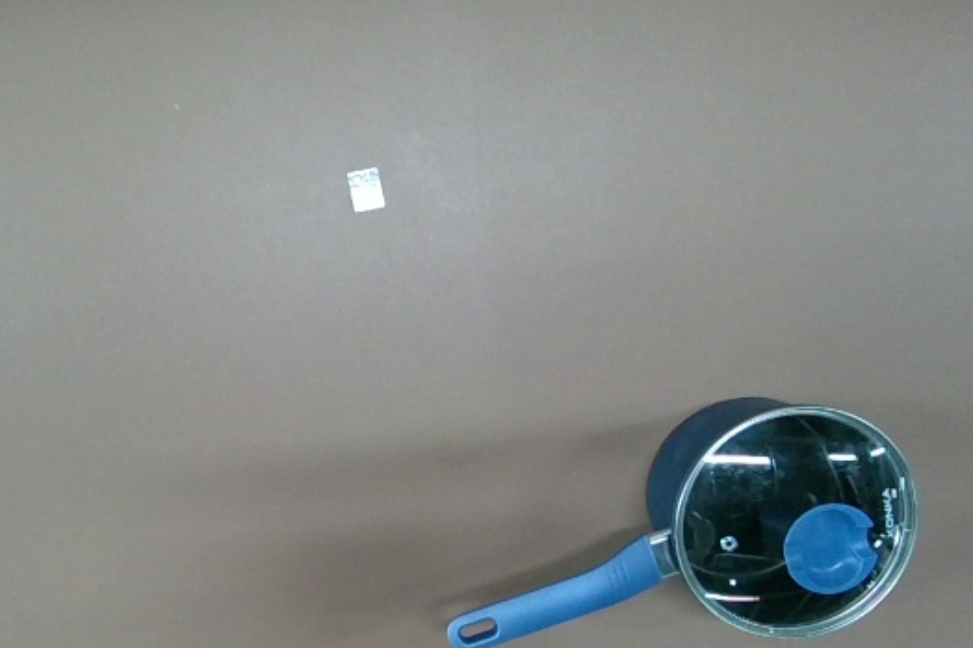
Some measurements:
To correct an aim that landed on the blue knob when the small pale tag at pixel [364, 190] was the target, which way in the image should it move, left or right?
left
If a bug swapped left and right in a detector, which object would it wrongly call the right one, the small pale tag at pixel [364, 190] or the blue knob?
the small pale tag
With the least rotation, the arm should get the black pot at pixel [765, 511] off the edge of the image. Should the camera yaw left or right?
left
